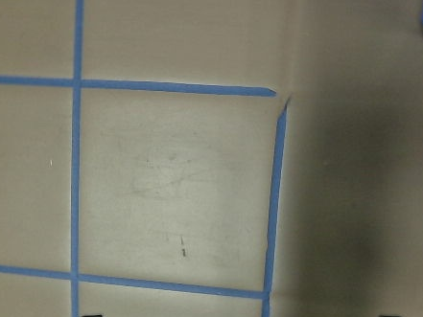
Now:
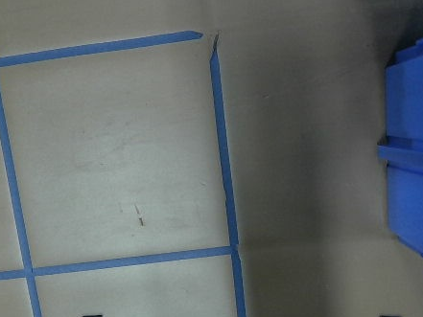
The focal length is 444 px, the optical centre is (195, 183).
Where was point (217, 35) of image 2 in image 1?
[289, 97]
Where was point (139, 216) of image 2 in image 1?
[183, 247]
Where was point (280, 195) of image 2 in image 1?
[320, 257]
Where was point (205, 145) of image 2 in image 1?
[258, 195]
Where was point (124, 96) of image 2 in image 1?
[191, 135]
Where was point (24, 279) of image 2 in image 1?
[69, 281]
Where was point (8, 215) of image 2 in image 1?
[65, 221]
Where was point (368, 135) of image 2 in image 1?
[418, 218]
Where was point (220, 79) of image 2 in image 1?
[284, 138]
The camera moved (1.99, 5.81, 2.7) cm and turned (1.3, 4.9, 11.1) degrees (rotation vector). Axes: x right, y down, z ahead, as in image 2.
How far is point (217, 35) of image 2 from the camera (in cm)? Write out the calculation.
In image 1: (289, 97)
Lens distortion: small
Without the rotation = (289, 97) rotated by (-1.3, -4.9, -11.1) degrees = (233, 96)
Disparity in y = 96 − 35 = 61 px
Pixels from centre = 96 − 183 = -87 px
Depth = (focal length × move down − pixels from centre × move ahead) / disparity = (444 × 5.81 − (-87) × 2.7) / 61 = (2579.64 − (-234.9)) / 61 = 2814.54 / 61 = 46.1 cm
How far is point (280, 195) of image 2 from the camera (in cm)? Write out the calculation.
In image 1: (320, 257)
Lens distortion: small
Without the rotation = (320, 257) rotated by (-1.3, -4.9, -11.1) degrees = (293, 244)
Disparity in y = 244 − 195 = 49 px
Pixels from centre = 244 − 183 = 61 px
Depth = (focal length × move down − pixels from centre × move ahead) / disparity = (444 × 5.81 − 61 × 2.7) / 49 = (2579.64 − 164.7) / 49 = 2414.94 / 49 = 49.3 cm
